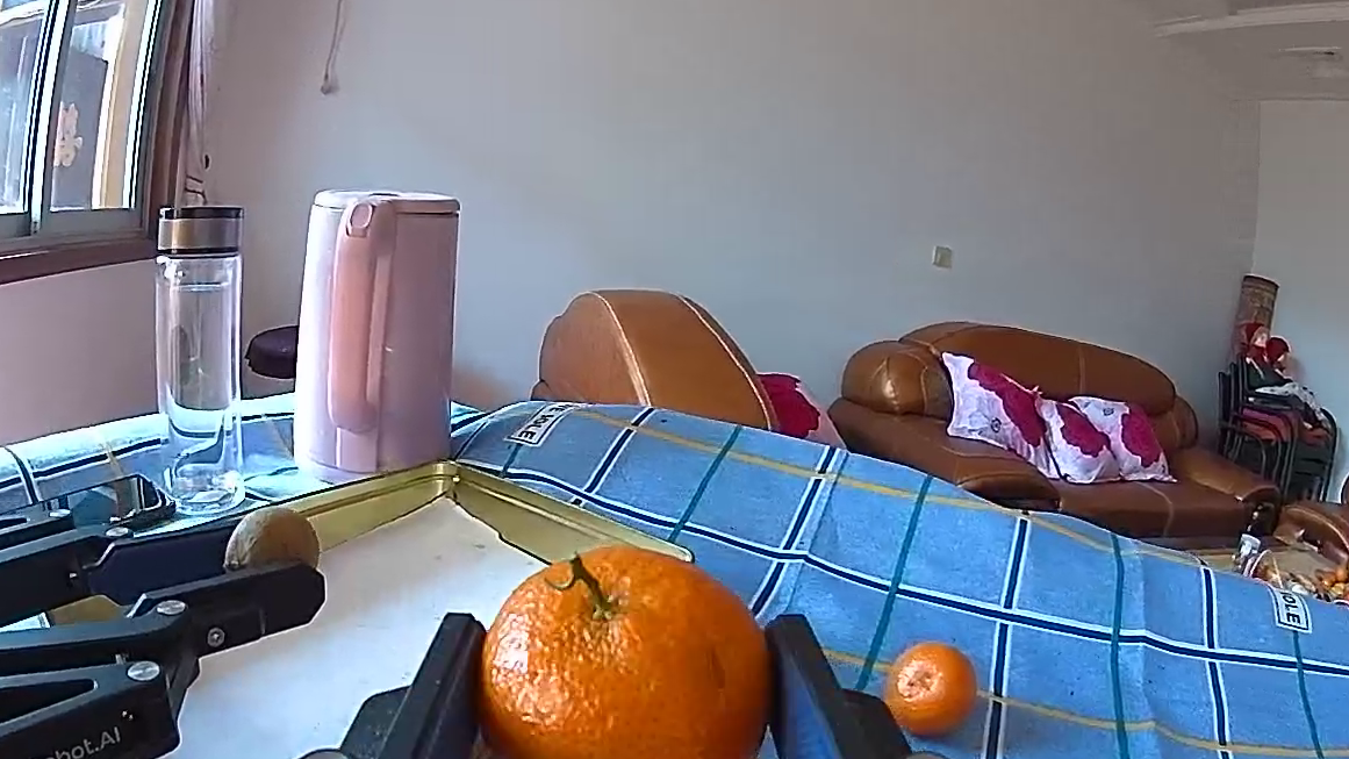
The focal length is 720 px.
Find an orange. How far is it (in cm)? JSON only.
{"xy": [626, 677], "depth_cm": 9.3}
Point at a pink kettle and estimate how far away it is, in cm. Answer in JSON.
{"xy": [375, 342], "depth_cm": 48.0}
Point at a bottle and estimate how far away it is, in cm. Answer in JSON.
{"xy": [201, 242], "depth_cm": 40.3}
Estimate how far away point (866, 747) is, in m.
0.079
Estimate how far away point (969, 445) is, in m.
2.188
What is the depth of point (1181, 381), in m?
3.067
